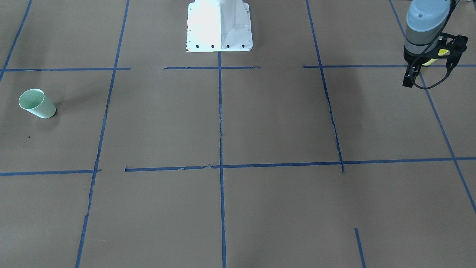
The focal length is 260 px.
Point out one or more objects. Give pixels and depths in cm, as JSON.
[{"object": "green plastic cup", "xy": [34, 101], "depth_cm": 85.1}]
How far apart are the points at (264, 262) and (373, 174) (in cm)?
45.6
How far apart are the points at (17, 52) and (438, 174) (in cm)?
157.5
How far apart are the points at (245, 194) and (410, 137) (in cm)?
62.6
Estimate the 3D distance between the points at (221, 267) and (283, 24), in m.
0.971
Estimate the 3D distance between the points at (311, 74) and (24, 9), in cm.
121.0
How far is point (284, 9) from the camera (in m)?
1.136
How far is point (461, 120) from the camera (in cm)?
95.5
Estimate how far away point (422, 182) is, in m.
0.843
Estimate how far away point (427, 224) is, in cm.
78.5
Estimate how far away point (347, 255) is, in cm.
73.6
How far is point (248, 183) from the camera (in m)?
0.816
